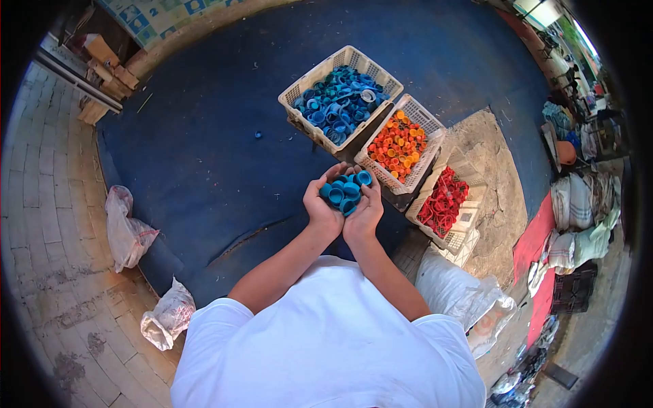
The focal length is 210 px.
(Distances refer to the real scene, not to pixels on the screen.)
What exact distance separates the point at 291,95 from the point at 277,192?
2.271ft

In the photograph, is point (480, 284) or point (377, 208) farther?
point (480, 284)

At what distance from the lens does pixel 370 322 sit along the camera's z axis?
0.803 ft

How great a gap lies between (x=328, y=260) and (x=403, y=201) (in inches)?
26.08

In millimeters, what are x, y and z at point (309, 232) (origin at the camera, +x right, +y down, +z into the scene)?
(-20, 52, 399)

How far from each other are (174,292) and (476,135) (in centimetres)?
310.7

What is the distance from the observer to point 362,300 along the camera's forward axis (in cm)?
30.4

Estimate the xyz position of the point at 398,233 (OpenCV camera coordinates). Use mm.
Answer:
(577, 209, 1455)

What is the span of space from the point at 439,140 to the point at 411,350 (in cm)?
95.5

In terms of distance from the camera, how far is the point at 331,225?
40.1 cm

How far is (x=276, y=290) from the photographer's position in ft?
1.240

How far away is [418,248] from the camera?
1220 millimetres

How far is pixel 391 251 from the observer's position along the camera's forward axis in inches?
60.46

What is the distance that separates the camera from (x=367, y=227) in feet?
1.243

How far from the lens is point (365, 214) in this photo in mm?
378

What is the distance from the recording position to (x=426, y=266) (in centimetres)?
104.1

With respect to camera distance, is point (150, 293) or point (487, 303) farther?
point (150, 293)

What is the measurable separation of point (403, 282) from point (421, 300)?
0.205 feet

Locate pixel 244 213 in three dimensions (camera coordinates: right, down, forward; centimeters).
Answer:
(-53.0, 5.8, 141.4)

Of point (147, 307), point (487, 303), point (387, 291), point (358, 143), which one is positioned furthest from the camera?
point (147, 307)

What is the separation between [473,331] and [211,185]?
1953 millimetres

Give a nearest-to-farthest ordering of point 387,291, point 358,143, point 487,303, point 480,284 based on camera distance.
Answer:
point 387,291, point 487,303, point 480,284, point 358,143

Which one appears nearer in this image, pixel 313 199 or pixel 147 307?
pixel 313 199
